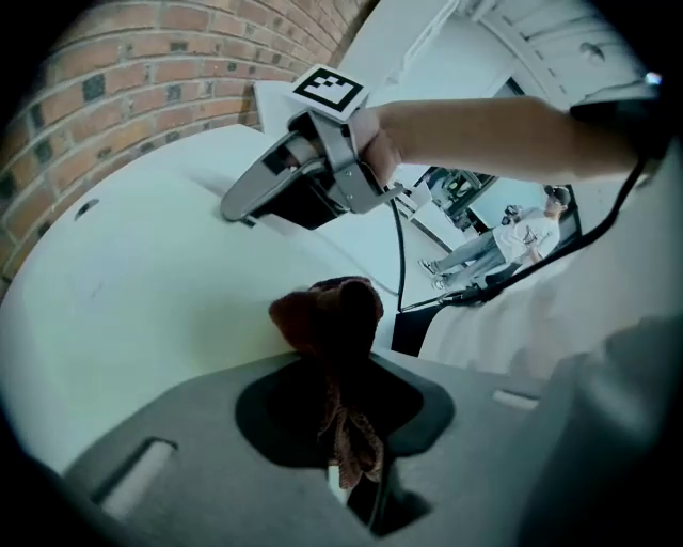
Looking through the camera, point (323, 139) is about 11.1 cm away.
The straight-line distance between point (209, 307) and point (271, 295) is 4.7 cm.
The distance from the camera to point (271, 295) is 12.2 cm.
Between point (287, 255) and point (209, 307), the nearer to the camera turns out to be point (209, 307).
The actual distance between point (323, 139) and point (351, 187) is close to 5.0 cm.
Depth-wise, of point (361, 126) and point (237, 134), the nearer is point (361, 126).
